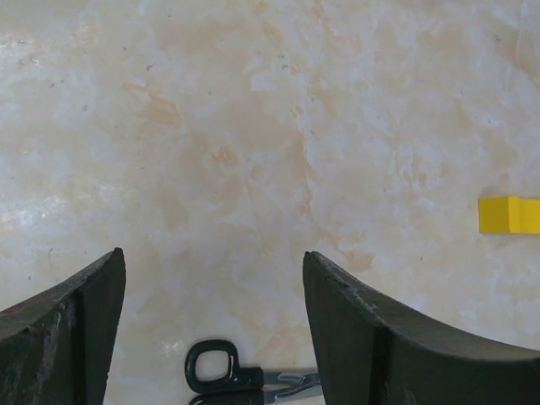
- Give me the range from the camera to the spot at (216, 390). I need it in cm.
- I'd estimate 23.9 centimeters.
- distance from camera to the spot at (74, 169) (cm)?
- I'd say 22.7 centimeters.
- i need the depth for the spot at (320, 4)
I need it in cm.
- That's 28.3 centimeters.
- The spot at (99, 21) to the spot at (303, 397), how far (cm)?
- Best guess: 26.6 centimeters.
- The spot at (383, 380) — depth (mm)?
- Depth: 81 millimeters.
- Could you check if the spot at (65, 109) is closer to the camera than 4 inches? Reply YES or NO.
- NO
